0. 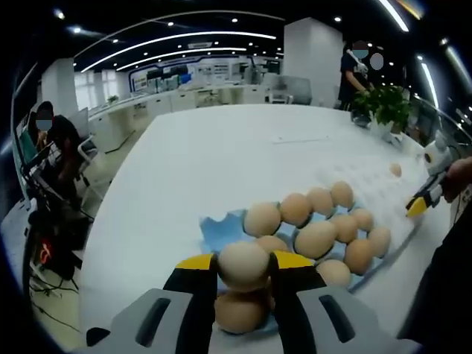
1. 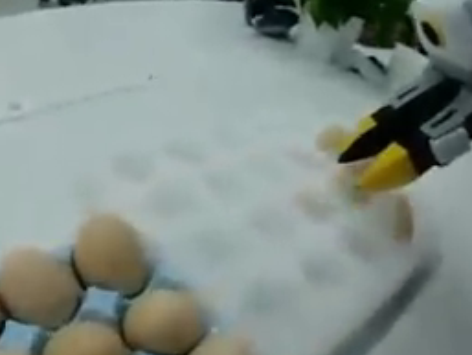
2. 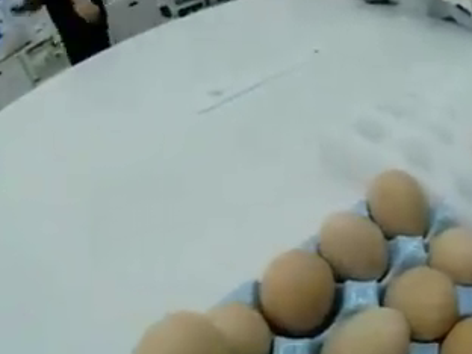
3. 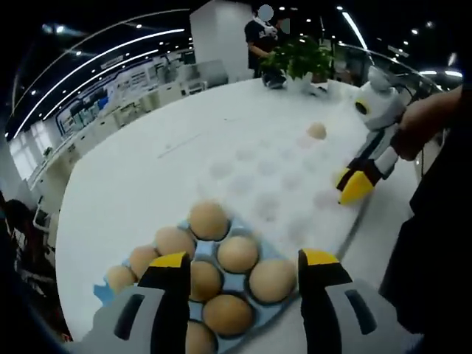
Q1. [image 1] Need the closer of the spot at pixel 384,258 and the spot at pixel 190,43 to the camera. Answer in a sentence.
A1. The spot at pixel 384,258 sits closer.

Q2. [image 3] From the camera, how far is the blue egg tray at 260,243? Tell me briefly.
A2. Depth: 151 millimeters.

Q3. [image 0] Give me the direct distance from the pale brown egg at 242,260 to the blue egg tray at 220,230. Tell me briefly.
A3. Best guess: 102 millimeters.

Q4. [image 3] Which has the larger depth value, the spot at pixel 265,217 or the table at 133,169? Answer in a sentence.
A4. The more distant is the table at 133,169.

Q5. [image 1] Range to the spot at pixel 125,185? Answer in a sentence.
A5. It's roughly 284 millimeters from the lens.

